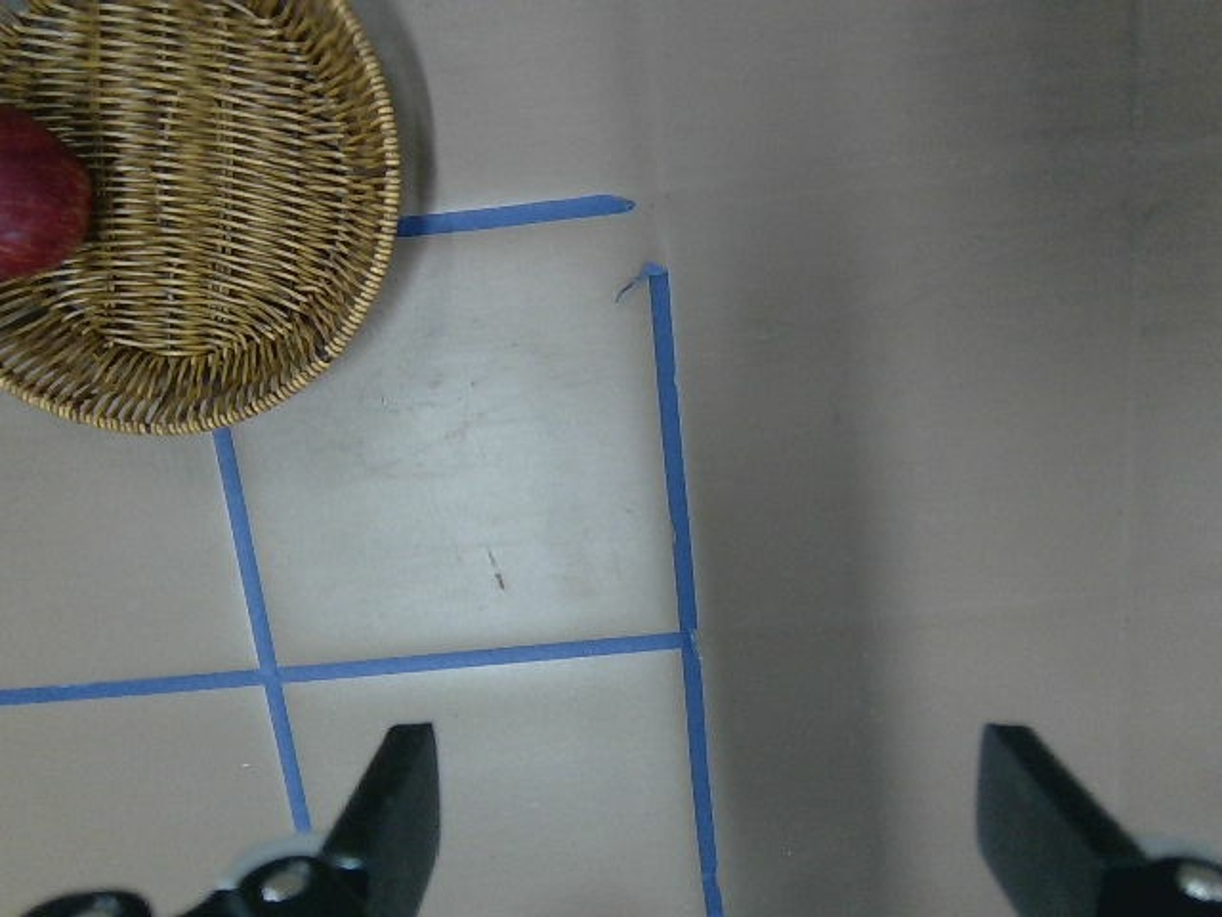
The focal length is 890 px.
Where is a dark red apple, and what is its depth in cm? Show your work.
Pixel: (44, 180)
Edge pixels: (45, 130), (45, 270)
Size in pixels = 270 - 130 = 140 px
Physical size: about 6.3 cm
Distance from the camera = focal length * physical size / size in pixels = 890 * 6.3 / 140 = 40.0 cm
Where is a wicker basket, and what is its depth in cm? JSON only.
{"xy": [226, 123], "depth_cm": 43.0}
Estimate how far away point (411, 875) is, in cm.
12.1
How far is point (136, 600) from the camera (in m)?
0.51
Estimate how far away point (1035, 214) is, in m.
0.44
